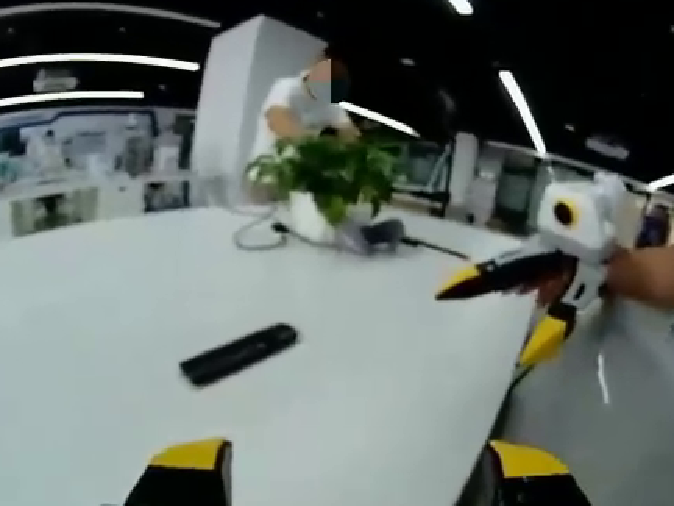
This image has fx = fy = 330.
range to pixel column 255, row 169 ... 0.85 m.
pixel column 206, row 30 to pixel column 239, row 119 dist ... 1.96 m.
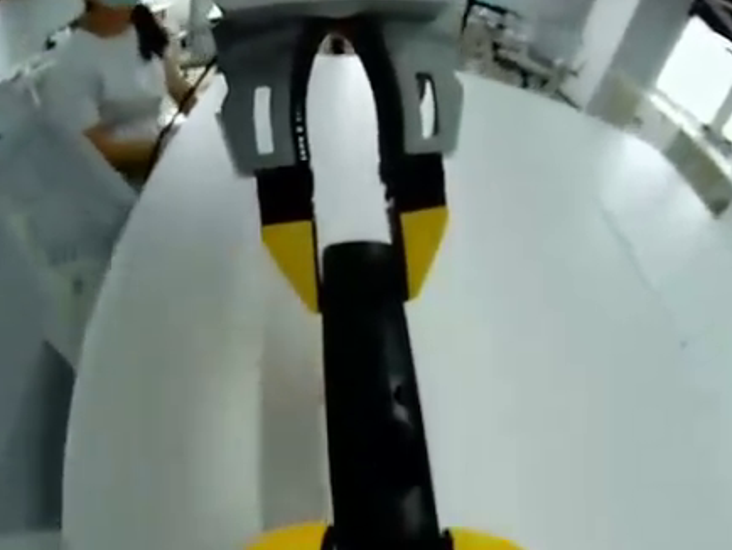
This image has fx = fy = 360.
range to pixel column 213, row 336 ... 0.23 m.
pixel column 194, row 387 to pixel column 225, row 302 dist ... 0.07 m.
